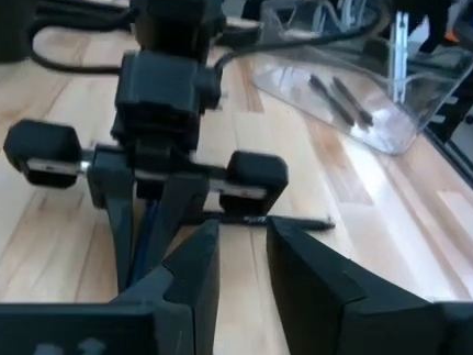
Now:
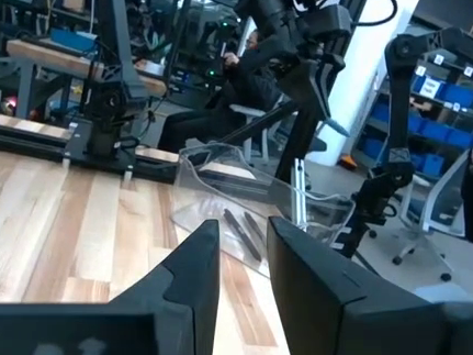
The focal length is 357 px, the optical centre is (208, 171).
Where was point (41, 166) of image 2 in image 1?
[116, 36]
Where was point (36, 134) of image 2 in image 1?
[107, 5]
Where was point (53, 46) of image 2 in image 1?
out of view
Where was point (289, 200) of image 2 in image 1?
[385, 60]
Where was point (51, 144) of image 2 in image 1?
[123, 13]
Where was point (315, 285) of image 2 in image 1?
on the gripper
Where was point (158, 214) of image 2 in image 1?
[240, 80]
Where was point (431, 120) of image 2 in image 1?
out of view
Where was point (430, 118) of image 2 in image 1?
out of view
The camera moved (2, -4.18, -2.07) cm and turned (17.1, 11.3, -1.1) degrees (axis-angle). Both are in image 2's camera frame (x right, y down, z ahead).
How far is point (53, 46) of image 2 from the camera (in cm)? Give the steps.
In image 1: out of view, so can't triangulate
Depth ≈ 184.9 cm
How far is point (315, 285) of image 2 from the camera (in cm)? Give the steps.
In image 1: it moves with the camera, so can't triangulate
Depth ≈ 6.8 cm
